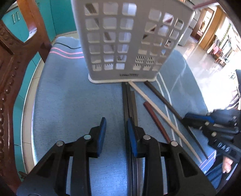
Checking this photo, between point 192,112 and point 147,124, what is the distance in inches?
4.26

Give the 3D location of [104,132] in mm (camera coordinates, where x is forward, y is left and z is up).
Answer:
(100, 13, -40)

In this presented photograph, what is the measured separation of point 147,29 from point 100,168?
0.575 ft

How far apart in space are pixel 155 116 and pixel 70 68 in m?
0.168

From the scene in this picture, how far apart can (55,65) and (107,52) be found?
0.375 ft

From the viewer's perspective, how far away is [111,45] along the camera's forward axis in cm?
10.3

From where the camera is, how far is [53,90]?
12.5 centimetres

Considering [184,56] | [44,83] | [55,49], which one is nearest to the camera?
[44,83]

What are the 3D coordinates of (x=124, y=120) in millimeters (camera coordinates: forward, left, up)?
(122, -11, -31)

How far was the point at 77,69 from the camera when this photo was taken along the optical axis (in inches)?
5.95

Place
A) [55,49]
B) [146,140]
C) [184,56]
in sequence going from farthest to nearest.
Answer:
[184,56] > [55,49] > [146,140]

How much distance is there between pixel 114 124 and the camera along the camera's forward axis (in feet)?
0.389

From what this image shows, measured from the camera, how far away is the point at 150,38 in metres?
0.090

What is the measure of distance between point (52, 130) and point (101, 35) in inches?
5.27

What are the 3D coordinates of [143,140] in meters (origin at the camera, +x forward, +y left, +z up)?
(0.072, -0.023, -0.038)

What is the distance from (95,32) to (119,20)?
1.12 inches

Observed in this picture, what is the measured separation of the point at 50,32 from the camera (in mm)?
722

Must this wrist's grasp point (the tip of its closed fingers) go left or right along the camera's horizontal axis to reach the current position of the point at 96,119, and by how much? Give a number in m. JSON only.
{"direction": "left", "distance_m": 0.027}

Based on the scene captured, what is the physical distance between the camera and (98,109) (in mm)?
124

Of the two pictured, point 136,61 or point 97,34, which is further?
point 136,61

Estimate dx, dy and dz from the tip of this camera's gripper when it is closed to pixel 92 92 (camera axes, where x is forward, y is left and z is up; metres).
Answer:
(0.005, 0.035, 0.042)

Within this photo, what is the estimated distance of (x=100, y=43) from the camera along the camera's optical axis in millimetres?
94

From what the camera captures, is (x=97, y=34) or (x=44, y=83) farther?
(x=44, y=83)

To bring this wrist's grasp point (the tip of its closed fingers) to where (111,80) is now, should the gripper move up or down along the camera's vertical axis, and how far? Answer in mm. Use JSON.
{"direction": "up", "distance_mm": 62}

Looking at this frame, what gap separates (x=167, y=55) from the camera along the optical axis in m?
0.117

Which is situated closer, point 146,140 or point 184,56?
point 146,140

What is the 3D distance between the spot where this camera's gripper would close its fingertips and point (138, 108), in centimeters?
3.8
